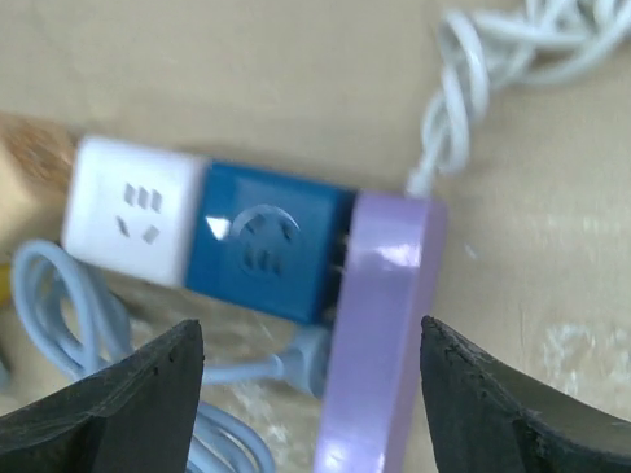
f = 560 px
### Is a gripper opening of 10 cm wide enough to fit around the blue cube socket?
yes

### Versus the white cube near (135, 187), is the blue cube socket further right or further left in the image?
right

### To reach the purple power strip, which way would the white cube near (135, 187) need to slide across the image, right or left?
right

